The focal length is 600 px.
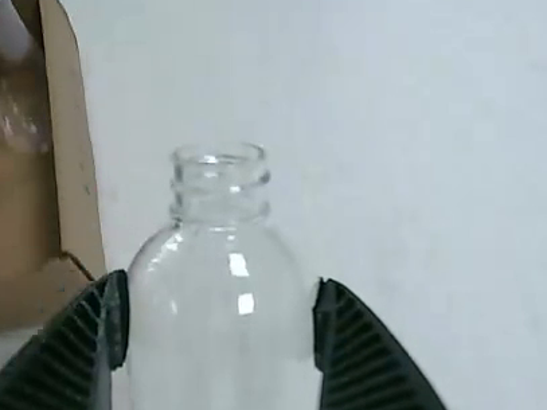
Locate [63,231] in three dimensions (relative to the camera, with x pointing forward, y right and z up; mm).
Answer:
(231, -82, -10)

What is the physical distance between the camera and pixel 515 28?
1.154 ft

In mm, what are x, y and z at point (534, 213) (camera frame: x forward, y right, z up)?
(293, 121, -4)

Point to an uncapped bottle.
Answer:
(215, 363)

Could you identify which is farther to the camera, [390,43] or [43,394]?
[390,43]

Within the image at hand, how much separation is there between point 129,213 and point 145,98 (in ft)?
0.243

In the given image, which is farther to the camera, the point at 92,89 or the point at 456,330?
the point at 92,89

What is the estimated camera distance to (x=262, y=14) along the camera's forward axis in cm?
36.7

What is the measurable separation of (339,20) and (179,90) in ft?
0.336

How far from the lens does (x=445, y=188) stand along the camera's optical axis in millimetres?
302

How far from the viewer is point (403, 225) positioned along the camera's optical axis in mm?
292

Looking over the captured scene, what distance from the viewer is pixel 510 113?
0.323 metres

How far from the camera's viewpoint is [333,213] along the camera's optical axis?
297mm

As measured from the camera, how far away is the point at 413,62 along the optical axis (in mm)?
343

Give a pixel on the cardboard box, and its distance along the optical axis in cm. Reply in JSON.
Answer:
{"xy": [74, 161], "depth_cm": 27.2}

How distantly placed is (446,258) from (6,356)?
20.6 cm

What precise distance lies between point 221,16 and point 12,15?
140 millimetres

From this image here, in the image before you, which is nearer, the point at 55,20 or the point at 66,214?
the point at 66,214

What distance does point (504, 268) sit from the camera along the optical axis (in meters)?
0.279
